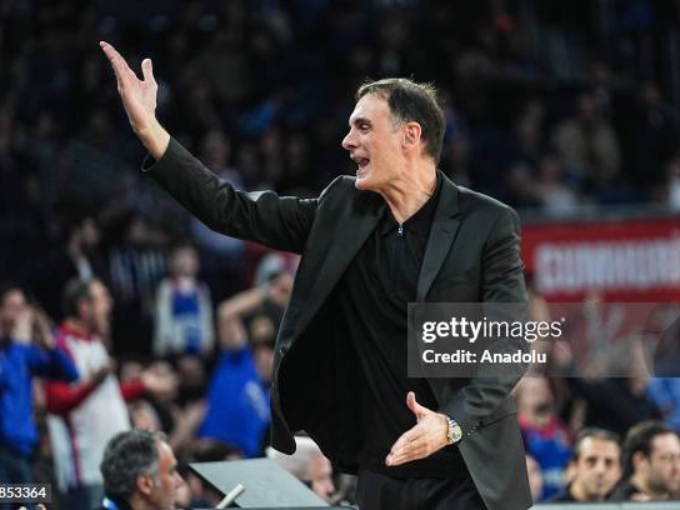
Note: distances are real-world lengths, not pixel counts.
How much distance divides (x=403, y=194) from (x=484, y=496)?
3.36 ft

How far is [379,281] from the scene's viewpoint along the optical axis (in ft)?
29.1

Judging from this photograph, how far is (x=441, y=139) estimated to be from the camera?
9.03 meters

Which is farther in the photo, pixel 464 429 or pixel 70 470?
pixel 70 470

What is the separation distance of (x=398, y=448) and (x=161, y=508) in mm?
3949

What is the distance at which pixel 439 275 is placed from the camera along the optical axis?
8711mm

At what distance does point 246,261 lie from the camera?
2530cm

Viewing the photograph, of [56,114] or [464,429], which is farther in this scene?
[56,114]

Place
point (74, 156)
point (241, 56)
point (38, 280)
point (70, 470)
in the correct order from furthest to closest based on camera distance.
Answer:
point (241, 56)
point (74, 156)
point (38, 280)
point (70, 470)

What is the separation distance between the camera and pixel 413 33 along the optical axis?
33.5 metres

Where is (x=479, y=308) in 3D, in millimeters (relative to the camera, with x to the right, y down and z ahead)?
(387, 148, 8758)

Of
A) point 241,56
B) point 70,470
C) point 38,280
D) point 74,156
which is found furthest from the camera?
point 241,56

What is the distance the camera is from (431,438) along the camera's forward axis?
8141 mm

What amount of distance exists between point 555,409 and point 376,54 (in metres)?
10.1

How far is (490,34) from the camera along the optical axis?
35.1 meters

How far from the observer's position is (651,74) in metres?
36.4

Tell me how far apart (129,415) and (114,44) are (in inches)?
470

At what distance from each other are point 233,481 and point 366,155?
2.18 metres

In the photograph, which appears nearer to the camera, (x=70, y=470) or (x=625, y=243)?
(x=70, y=470)

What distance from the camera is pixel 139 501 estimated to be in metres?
11.8

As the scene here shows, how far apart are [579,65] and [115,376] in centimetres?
1750

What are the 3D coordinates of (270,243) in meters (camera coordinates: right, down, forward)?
(-0.20, -0.03, 9.00)

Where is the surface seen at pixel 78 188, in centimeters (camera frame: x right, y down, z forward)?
(-219, -56, 2636)
